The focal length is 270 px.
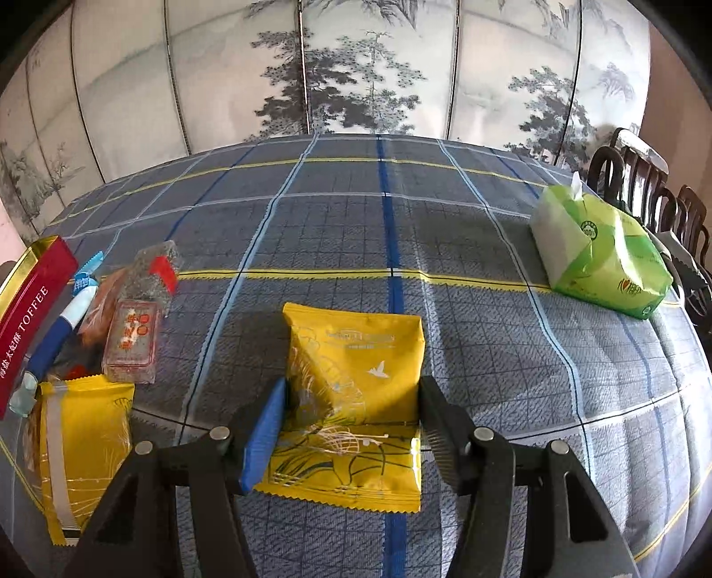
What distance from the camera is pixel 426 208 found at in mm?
231

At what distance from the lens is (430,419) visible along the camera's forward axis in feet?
0.299

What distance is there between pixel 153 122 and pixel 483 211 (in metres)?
1.163

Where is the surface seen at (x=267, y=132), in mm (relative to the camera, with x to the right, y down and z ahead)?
(-283, -600, 766)

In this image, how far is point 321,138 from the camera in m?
0.388

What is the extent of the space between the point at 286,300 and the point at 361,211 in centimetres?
11.2

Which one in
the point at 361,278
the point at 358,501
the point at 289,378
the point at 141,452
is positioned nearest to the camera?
the point at 141,452

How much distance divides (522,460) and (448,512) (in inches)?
1.86

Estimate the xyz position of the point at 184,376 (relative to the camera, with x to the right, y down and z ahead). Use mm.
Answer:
(-93, 39, 129)

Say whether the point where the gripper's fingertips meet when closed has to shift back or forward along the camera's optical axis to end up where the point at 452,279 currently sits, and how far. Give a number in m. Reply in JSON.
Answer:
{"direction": "forward", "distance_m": 0.043}

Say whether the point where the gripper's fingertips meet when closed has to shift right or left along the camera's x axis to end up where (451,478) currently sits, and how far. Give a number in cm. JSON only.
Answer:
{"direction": "right", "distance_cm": 2.9}

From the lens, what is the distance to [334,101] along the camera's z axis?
0.687m

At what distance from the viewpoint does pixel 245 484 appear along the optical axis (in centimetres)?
6.0

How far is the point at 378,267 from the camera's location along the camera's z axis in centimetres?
18.0

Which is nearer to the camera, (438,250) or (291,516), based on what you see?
(291,516)

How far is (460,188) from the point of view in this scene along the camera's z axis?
0.867ft

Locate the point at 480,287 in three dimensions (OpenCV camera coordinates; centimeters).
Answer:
(8.7, -1.3, 16.8)

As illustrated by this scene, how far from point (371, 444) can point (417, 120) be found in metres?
0.988

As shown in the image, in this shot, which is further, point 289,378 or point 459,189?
point 459,189

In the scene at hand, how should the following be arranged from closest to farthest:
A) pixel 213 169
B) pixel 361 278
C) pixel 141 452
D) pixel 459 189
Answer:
1. pixel 141 452
2. pixel 361 278
3. pixel 459 189
4. pixel 213 169

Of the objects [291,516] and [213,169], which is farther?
[213,169]

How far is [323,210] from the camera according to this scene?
229 millimetres

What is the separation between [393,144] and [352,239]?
0.267 metres

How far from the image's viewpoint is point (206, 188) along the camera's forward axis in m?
0.285

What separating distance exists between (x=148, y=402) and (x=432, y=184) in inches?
12.36

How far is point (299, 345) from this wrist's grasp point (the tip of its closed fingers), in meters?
0.033

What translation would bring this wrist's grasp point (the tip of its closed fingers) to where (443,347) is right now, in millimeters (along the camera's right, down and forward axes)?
(48, -16, 10)
